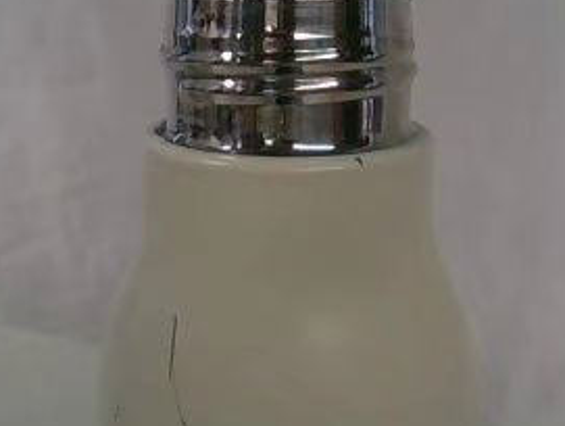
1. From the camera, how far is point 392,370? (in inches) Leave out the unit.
5.0
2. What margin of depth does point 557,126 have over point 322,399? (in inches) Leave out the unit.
14.0
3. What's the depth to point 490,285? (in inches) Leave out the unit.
20.1
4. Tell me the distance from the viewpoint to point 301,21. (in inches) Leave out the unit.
4.7
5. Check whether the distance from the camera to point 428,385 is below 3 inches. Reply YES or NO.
NO.
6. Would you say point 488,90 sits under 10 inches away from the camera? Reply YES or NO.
NO.
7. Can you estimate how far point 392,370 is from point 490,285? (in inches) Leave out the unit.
15.7
